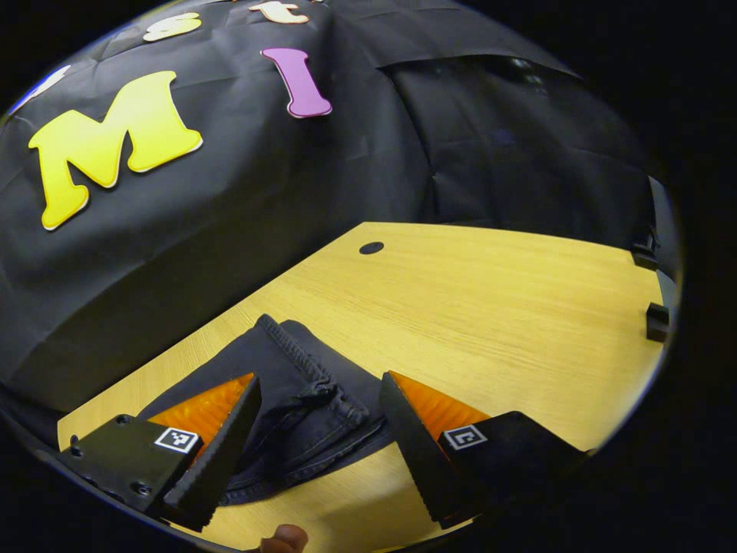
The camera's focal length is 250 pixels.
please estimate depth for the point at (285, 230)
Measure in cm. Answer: 54.1cm
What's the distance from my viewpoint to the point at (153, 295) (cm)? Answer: 32.6cm
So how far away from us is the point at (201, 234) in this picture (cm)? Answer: 38.2cm
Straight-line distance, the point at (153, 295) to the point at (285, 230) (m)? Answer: 0.337m
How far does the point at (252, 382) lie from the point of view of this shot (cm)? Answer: 12.0cm
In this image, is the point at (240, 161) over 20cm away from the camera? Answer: yes
